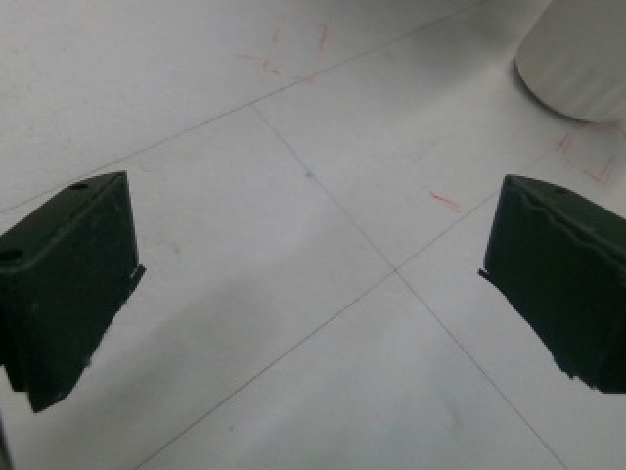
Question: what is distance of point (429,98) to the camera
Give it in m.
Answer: Looks like 0.207 metres.

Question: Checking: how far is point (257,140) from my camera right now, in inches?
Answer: I'd estimate 6.8 inches.

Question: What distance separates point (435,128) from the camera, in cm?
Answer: Looks like 19.9 centimetres.

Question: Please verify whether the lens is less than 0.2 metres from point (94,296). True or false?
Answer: true

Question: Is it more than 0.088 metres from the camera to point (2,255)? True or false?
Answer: false

